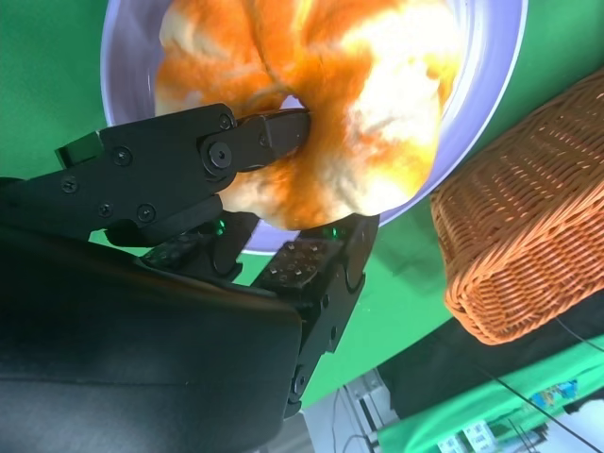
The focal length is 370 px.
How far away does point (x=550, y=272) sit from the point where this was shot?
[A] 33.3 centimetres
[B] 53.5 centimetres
[A] 33.3 centimetres
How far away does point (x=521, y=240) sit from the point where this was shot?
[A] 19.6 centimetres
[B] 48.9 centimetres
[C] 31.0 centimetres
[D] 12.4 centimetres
[A] 19.6 centimetres
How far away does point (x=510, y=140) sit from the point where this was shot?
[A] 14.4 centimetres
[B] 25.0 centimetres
[B] 25.0 centimetres
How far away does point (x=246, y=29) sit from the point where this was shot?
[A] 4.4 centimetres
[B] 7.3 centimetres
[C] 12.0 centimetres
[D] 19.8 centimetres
[C] 12.0 centimetres
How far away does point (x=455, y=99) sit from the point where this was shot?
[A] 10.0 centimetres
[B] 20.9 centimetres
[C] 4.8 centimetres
[B] 20.9 centimetres
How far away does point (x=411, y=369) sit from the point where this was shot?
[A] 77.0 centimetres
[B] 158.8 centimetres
[A] 77.0 centimetres
